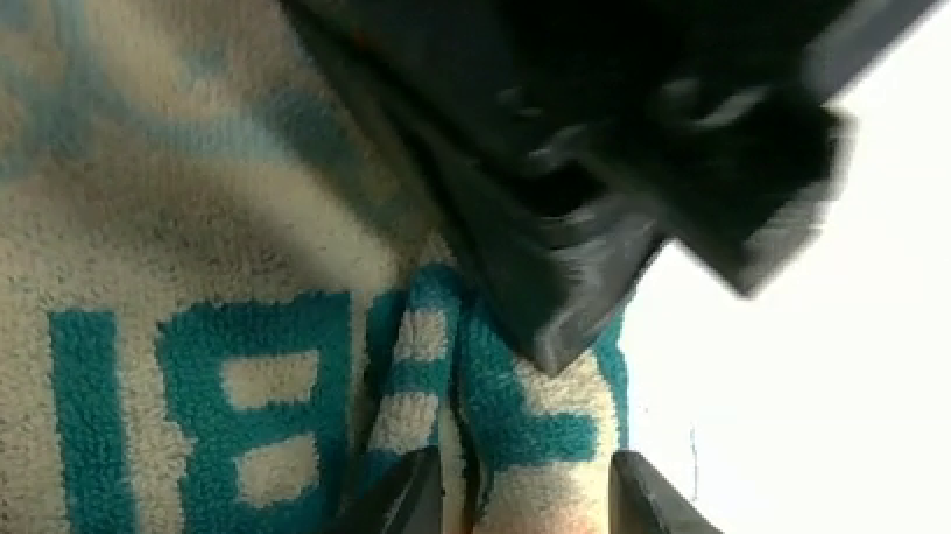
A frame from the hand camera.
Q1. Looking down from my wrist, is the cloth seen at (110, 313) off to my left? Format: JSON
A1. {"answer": true}

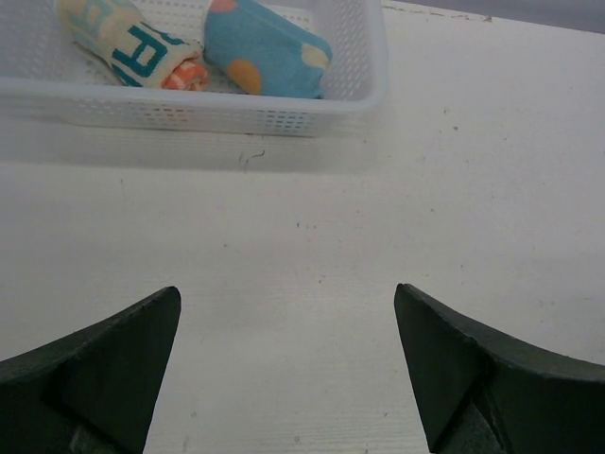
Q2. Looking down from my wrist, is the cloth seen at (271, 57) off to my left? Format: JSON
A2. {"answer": true}

